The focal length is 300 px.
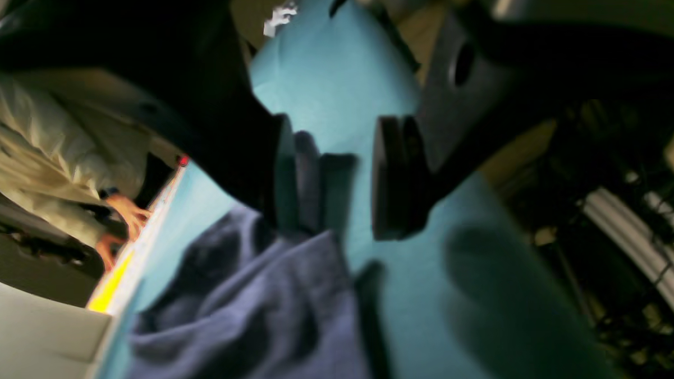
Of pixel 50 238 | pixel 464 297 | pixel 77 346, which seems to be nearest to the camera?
pixel 464 297

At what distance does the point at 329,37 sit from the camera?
39.6cm

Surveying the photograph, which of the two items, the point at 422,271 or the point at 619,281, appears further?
the point at 619,281

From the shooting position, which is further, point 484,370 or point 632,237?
point 632,237

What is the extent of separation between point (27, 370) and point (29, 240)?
112.1 centimetres

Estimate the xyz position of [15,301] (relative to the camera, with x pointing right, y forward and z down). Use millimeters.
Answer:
(-597, 550, 209)

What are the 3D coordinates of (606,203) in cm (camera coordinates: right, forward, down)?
(58.2, 65.9, 3.0)

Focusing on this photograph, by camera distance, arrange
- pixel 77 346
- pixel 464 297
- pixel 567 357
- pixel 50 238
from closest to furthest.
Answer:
pixel 567 357 < pixel 464 297 < pixel 77 346 < pixel 50 238

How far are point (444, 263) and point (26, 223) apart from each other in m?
1.822

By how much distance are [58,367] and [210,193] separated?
0.436m

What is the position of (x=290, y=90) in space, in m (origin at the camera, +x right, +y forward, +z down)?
(-0.065, 0.424, -0.138)

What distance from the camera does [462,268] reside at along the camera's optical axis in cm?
11.3

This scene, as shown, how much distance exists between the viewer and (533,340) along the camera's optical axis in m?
0.089

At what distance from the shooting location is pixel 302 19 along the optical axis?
60.7 cm

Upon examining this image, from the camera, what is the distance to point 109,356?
0.478 meters

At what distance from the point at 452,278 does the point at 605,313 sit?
2.263 feet

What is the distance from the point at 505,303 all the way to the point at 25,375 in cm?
76.5

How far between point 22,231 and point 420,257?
180.9cm

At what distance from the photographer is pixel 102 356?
1.722ft

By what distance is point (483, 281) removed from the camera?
0.106 meters

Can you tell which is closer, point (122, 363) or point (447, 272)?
point (447, 272)

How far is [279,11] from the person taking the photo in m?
0.762

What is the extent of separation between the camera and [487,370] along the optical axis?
9.2cm
